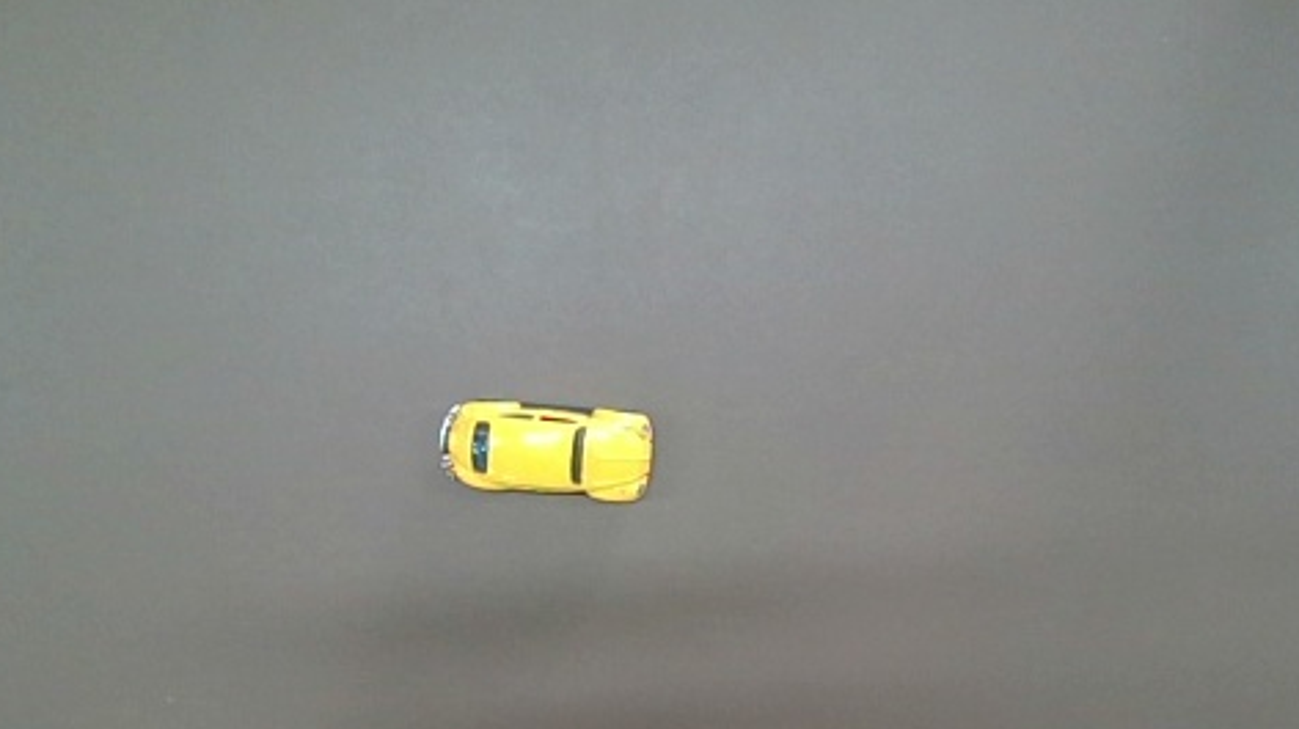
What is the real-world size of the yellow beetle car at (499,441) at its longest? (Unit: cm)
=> 11.0 cm
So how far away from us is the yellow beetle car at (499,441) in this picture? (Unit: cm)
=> 54.7 cm
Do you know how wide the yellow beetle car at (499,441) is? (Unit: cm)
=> 4.6 cm
